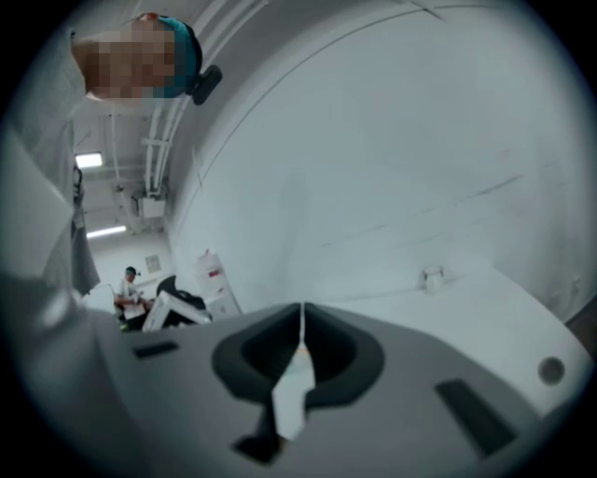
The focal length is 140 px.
Query: How far is point 217,209 from me, looking through this camera (m)? Digits only.
Result: 1.25
Query: Pick the farther one: point 173,226 or point 282,224.
Result: point 173,226
Query: Does the camera see point 319,125 from a shorter distance than point 177,158? Return a boolean.
Result: true
Query: Where along the depth axis is point 173,267, counting from the camera (m)? Digits only.
Result: 4.17
Query: Looking at this photo, what's the depth of point 385,221 (m)? Digits only.
Result: 0.52
Query: Can you measure point 385,221 to point 282,224 (m)? Digits only.
Result: 0.55
